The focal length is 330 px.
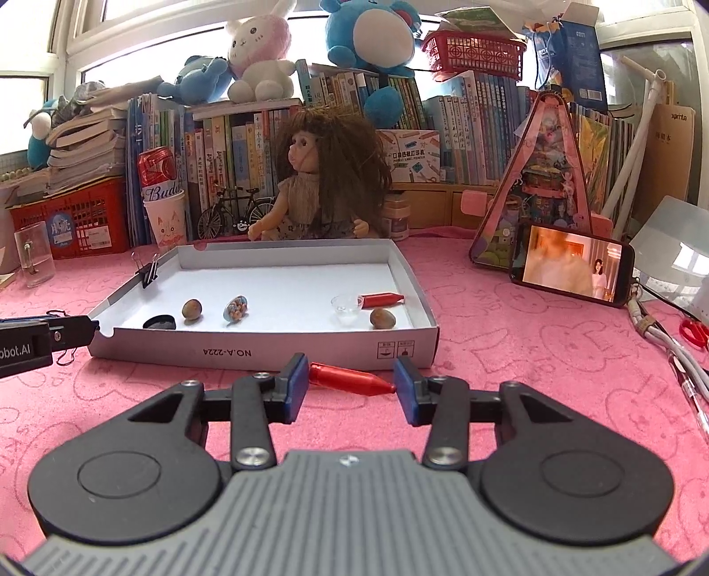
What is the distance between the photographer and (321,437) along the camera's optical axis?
7.05 inches

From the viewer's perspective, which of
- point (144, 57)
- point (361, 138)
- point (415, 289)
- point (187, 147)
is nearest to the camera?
point (415, 289)

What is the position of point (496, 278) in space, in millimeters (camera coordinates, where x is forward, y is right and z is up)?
(398, 189, 5)

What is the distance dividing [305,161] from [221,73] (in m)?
0.300

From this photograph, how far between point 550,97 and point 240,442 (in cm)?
45.3

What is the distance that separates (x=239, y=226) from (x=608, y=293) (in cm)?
59.6

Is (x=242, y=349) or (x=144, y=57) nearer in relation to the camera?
(x=242, y=349)

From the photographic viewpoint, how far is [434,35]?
19.82 inches

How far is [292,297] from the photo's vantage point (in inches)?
13.75

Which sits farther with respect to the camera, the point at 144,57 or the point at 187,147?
the point at 144,57

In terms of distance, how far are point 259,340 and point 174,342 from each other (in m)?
0.069

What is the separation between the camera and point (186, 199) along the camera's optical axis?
568 mm

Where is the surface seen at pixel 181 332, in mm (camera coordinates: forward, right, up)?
(217, -123, -36)

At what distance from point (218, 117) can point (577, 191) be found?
0.597 meters

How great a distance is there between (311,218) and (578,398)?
426mm

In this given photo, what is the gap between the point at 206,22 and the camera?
562 mm

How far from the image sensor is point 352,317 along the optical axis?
12.14 inches

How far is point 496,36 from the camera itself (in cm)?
47.9

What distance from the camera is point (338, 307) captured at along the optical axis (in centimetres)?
32.6

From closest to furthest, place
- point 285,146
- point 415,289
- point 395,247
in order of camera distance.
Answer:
point 415,289
point 395,247
point 285,146

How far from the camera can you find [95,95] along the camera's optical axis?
454 millimetres

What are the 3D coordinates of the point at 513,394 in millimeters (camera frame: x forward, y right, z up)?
(79, 45, -31)

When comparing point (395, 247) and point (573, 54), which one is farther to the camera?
point (573, 54)
